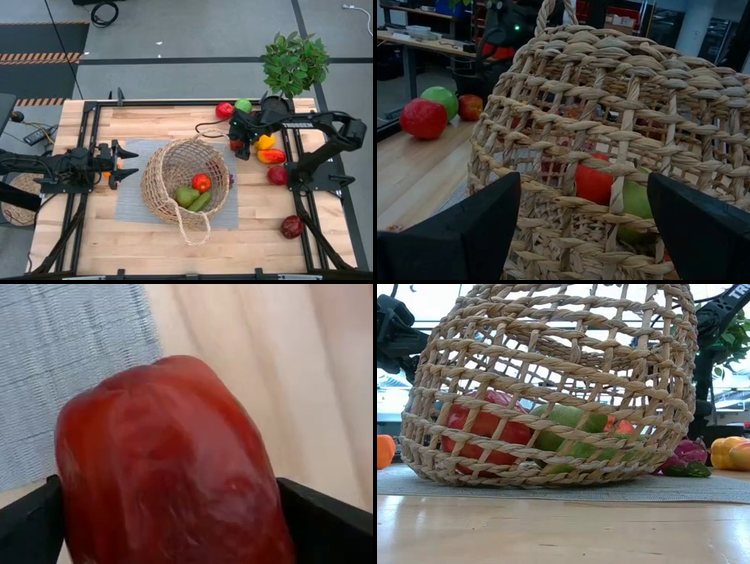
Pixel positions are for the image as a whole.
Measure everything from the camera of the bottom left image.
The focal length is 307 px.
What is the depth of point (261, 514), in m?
0.082
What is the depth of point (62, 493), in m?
0.093
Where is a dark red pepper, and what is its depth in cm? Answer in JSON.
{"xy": [166, 482], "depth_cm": 7.9}
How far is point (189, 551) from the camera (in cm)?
7.9
